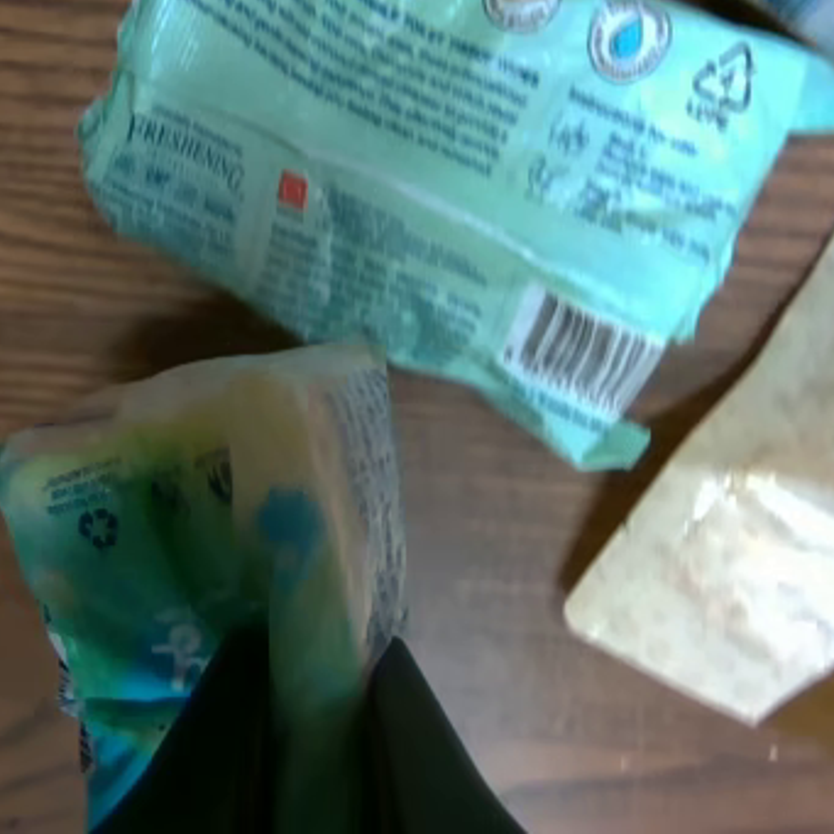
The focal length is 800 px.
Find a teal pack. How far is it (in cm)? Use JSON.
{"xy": [441, 145], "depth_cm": 12.7}
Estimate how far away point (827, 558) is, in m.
0.135
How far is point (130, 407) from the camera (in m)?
0.089
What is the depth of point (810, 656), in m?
0.143
